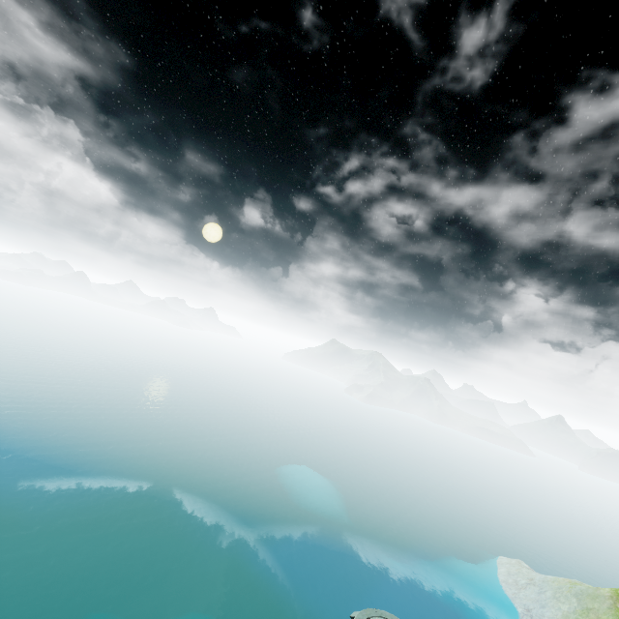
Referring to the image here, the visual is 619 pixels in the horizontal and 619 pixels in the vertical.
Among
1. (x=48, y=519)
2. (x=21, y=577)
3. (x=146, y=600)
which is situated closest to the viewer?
(x=146, y=600)

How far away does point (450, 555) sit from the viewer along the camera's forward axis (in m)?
78.8

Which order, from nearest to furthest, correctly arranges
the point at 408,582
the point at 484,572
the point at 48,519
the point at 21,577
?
the point at 21,577, the point at 48,519, the point at 408,582, the point at 484,572

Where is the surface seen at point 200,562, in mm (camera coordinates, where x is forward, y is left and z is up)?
(60000, 21094, -49031)

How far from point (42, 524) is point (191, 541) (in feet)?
88.0

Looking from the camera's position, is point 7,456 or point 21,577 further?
point 7,456

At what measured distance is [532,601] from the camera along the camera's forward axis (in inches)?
2370

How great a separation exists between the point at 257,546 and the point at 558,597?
195ft

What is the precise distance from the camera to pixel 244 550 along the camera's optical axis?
65688mm

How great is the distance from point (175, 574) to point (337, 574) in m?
33.4

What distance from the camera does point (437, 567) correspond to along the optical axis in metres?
70.5

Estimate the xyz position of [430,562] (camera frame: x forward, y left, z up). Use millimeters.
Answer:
(72312, -28360, -59093)

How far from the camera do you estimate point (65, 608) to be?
43562 mm

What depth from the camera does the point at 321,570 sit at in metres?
67.2

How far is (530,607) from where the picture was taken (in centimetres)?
5916

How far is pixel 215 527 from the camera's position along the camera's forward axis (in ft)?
232

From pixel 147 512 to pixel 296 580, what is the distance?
34.6 meters

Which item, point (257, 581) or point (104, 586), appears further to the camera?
point (257, 581)

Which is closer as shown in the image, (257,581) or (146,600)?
(146,600)

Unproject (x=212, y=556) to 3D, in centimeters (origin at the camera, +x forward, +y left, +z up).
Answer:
(6312, 1983, -5040)

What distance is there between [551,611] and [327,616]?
41742mm

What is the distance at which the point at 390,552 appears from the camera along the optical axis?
7388cm

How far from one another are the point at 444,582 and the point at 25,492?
87.7 metres
